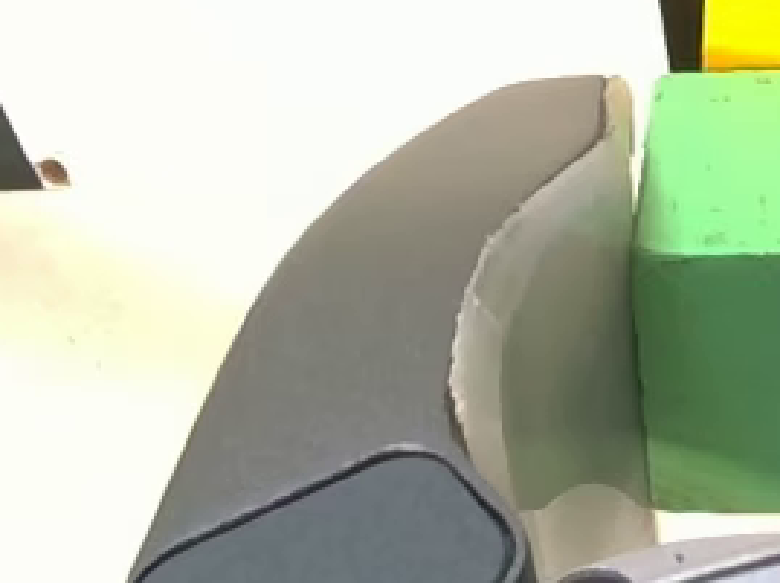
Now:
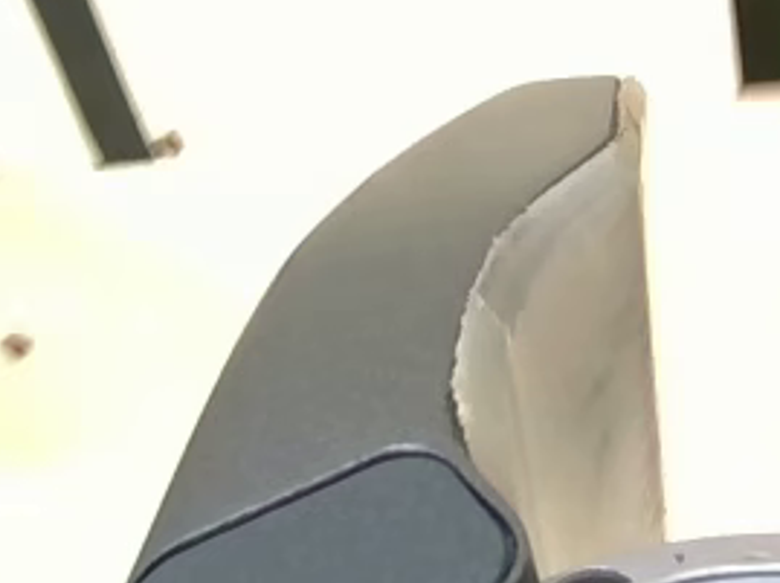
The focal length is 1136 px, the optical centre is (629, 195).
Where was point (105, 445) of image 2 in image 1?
[15, 473]
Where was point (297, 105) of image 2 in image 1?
[180, 138]
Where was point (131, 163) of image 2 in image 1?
[11, 191]
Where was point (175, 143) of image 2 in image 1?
[57, 172]
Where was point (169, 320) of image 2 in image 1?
[67, 354]
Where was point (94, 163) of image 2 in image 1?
out of view
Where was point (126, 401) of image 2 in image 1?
[31, 432]
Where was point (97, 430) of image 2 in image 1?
[5, 458]
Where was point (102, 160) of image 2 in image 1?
out of view
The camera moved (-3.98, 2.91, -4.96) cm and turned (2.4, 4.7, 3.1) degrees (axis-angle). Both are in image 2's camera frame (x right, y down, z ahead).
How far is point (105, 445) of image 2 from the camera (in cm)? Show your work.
Match in image 1: (15, 473)
Lens distortion: small
Corrected for the turn = (15, 473) rotated by (-2.4, -4.7, -3.1) degrees = (-101, 577)
Disparity in x = -101 - 105 = -206 px
Pixels from centre = -101 - 629 = -730 px
Depth = (focal length * move right - pixels from centre * move ahead) / disparity = (1136 * (-3.98) - (-730) * (-4.96)) / (-206) = (-4521.28 - 3620.8) / (-206) = -8142.08 / (-206) = 39.5 cm
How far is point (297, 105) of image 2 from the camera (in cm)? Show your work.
Match in image 1: (180, 138)
Lens distortion: small
Corrected for the turn = (180, 138) rotated by (-2.4, -4.7, -3.1) degrees = (68, 212)
Disparity in x = 68 - 297 = -229 px
Pixels from centre = 68 - 629 = -561 px
Depth = (focal length * move right - pixels from centre * move ahead) / disparity = (1136 * (-3.98) - (-561) * (-4.96)) / (-229) = (-4521.28 - 2782.56) / (-229) = -7303.84 / (-229) = 31.9 cm
